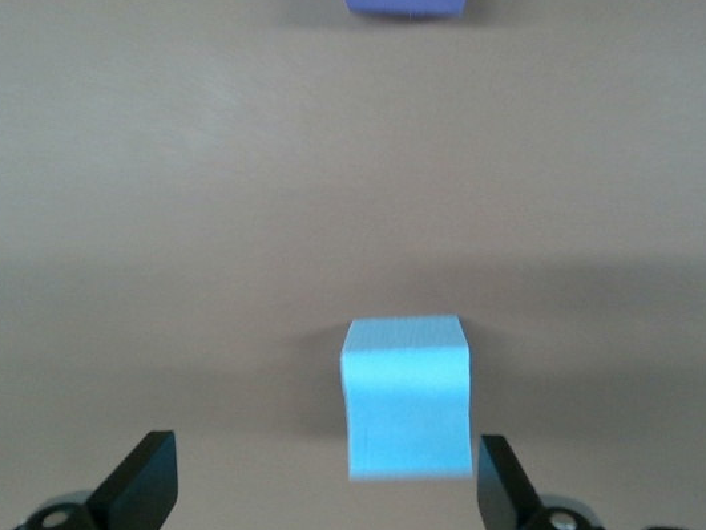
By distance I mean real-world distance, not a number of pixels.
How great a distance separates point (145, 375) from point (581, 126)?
0.284 metres

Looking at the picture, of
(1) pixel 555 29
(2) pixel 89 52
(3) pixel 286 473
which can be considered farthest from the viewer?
(3) pixel 286 473

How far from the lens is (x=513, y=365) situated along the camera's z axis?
0.289m

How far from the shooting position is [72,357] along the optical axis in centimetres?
31.2

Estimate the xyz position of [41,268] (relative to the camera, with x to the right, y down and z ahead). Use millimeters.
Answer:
(-183, 2, 305)

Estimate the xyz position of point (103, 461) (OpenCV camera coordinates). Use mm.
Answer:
(-155, 122, 322)

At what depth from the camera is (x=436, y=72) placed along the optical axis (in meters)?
0.268

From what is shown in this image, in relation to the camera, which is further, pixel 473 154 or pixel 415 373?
pixel 473 154

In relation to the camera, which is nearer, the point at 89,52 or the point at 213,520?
the point at 89,52

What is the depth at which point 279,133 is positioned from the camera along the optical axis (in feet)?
0.920

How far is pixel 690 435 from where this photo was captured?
28.7 cm

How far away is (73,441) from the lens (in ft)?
1.054

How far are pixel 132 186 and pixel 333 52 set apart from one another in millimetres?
135

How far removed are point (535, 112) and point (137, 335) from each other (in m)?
0.257

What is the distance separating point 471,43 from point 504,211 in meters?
0.090

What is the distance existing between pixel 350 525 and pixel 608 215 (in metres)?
0.236

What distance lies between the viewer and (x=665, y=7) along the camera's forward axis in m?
0.254

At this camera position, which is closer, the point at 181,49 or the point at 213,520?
the point at 181,49

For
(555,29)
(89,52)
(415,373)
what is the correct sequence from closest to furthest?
1. (415,373)
2. (555,29)
3. (89,52)

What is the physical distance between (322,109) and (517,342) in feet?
0.551

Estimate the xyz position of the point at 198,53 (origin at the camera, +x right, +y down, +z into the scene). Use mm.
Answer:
(-83, -114, 277)

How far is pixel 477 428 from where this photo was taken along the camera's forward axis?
29.8 cm

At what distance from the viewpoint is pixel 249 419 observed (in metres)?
0.309
